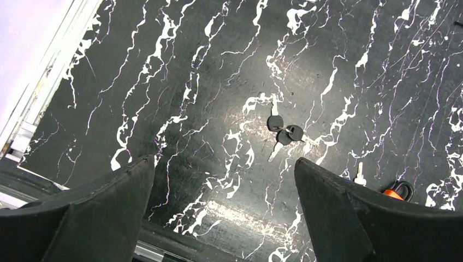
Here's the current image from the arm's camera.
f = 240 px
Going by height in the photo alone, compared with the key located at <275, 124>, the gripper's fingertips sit lower.
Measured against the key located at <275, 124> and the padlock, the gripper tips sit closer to the key.
